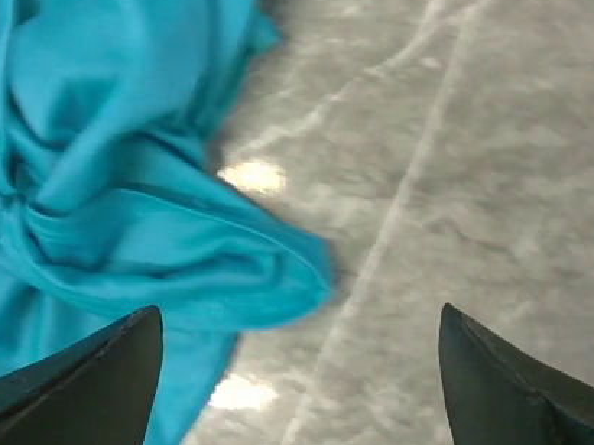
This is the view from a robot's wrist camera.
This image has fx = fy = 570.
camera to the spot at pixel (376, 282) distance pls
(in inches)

Roughly 11.7 in.

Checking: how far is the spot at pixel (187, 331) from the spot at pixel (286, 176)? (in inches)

The distance is about 3.8 in.

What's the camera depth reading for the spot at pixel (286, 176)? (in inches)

Depth: 12.0 in.

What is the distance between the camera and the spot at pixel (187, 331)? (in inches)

Approximately 11.9 in.

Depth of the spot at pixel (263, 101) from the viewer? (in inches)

Maybe 12.1 in.

